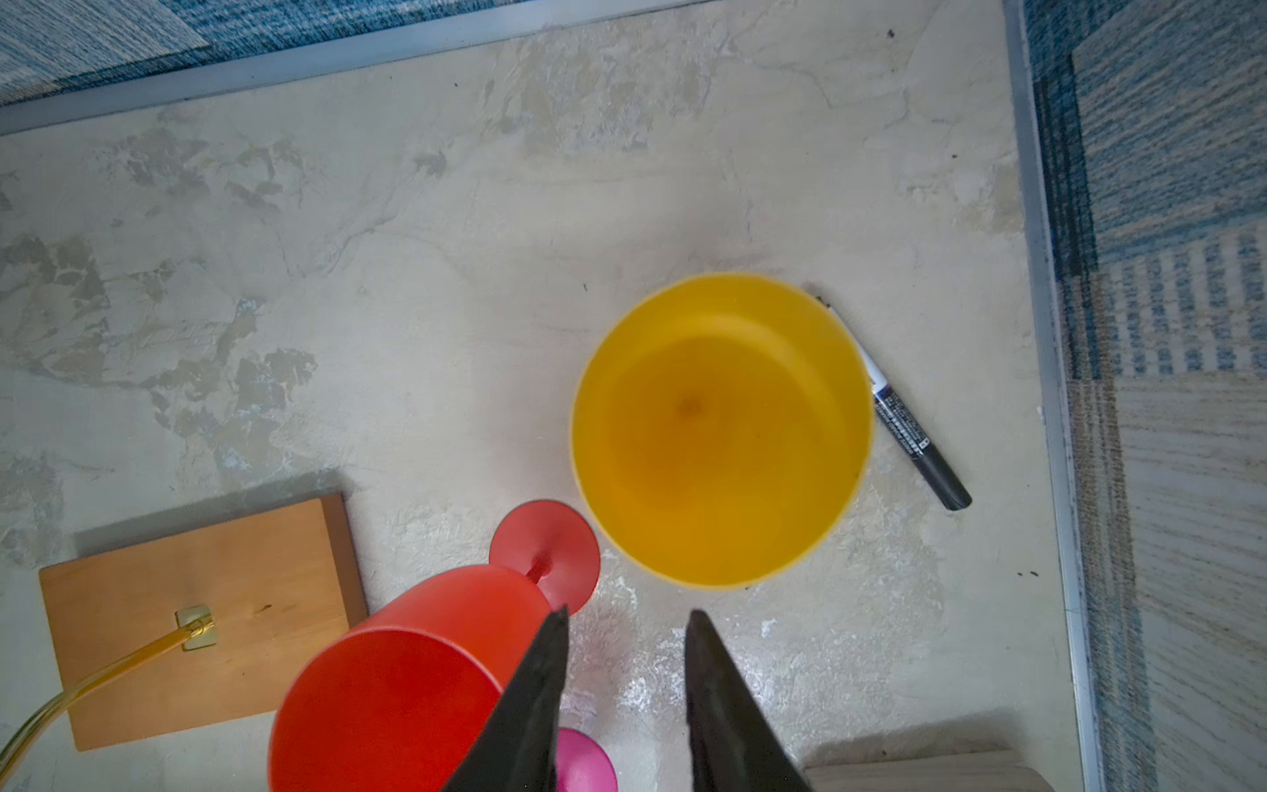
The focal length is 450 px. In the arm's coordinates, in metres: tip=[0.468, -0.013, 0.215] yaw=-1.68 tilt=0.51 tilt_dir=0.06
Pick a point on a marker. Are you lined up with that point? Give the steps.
Marker: at (891, 408)
Where the gripper would land: (650, 484)
Offset right in the image ~ 0.144 m
Offset up in the image ~ 0.047 m
Image right, in the arm's axes = (cos(yaw), sin(yaw)) = (cos(-1.68), sin(-1.68)) = (-0.109, -0.994)
Image up, in the arm's axes = (-sin(yaw), cos(yaw)) = (0.994, -0.109)
Move = offset right * image right + offset up * image up = 0.144 * (-0.109, -0.994) + 0.047 * (0.994, -0.109) = (0.031, -0.148) m
Target = tip + move = (0.468, -0.013) + (0.031, -0.148) = (0.499, -0.161) m
Distance to move = sqrt(0.031**2 + (-0.148)**2) = 0.151 m
Lined up (within 0.02 m)? 0.151 >= 0.02, so no
